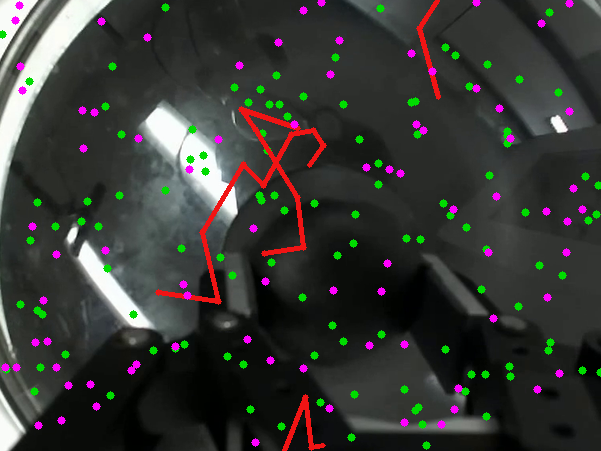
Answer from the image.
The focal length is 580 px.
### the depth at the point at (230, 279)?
approximately 0.15 metres

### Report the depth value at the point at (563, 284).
approximately 0.21 metres

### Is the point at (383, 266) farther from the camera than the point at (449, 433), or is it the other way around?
the point at (383, 266)

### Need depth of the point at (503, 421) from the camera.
approximately 0.10 metres

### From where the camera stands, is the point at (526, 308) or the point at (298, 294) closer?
the point at (298, 294)

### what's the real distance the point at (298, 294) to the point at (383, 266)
approximately 0.02 metres

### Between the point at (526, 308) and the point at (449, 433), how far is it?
approximately 0.12 metres

